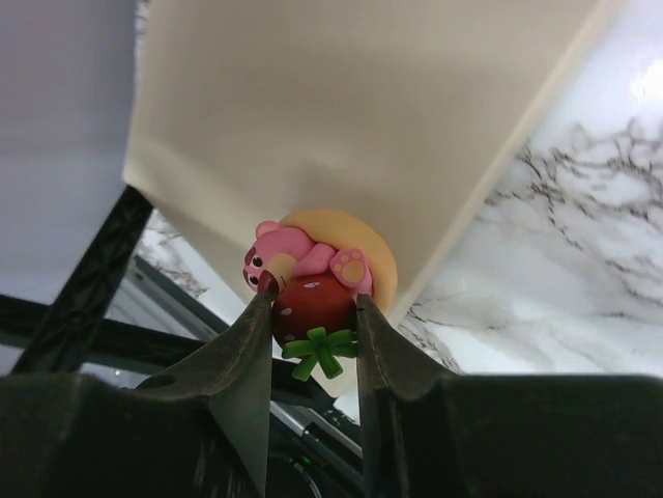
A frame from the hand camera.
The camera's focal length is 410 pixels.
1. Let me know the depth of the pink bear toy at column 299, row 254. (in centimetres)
Maybe 15.7 centimetres.
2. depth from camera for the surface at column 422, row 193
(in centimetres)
The camera is 17.8 centimetres from the surface at column 422, row 193.
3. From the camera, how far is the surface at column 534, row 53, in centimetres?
Its depth is about 14.1 centimetres.
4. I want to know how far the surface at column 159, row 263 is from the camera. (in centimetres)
Roughly 37.7 centimetres from the viewpoint.
